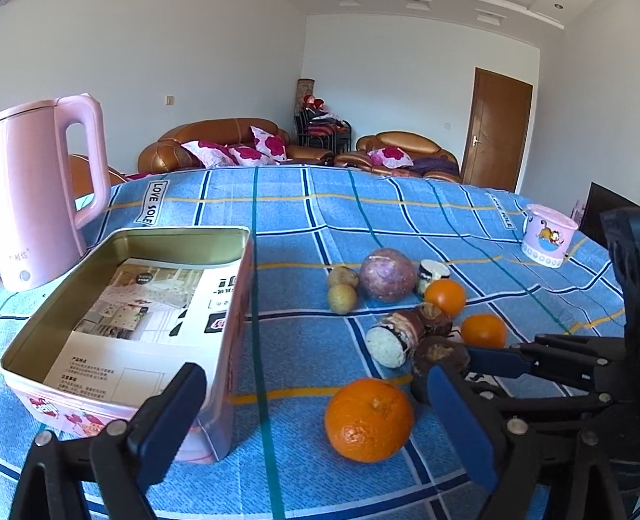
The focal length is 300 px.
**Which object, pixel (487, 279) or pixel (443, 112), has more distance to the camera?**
Pixel (443, 112).

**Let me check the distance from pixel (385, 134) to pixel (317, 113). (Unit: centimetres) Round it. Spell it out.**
Ninety-nine centimetres.

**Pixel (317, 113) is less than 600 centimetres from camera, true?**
Yep.

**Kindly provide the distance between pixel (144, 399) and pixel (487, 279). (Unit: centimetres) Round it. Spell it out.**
Thirty-six centimetres.

